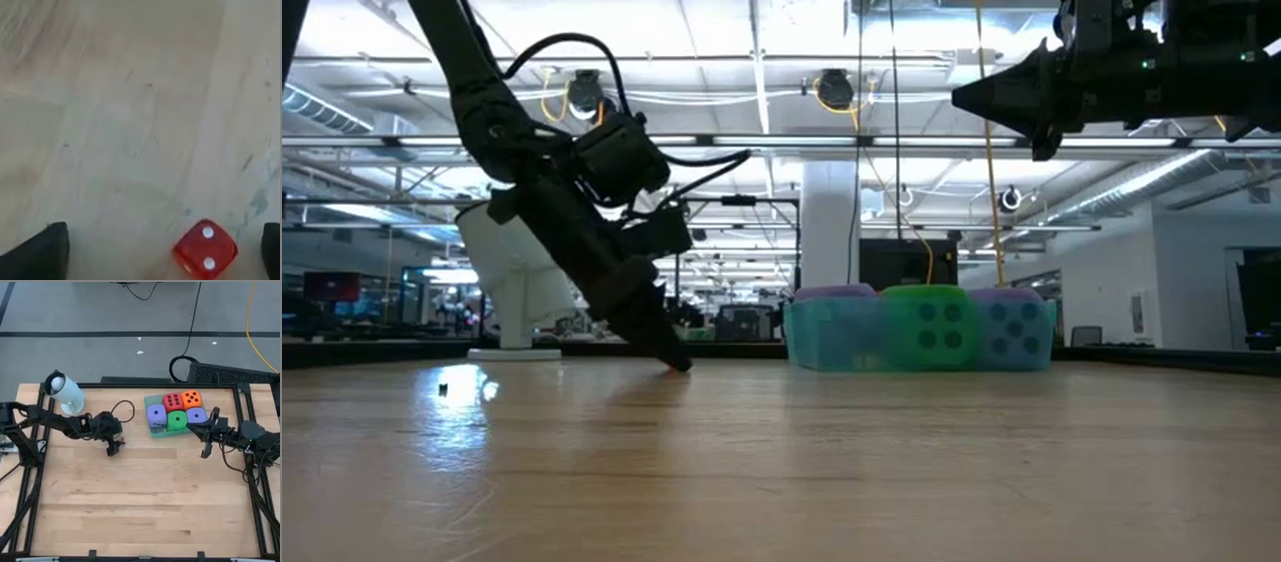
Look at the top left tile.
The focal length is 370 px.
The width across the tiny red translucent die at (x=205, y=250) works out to 15 millimetres.
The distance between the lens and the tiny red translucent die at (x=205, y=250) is 95 millimetres.
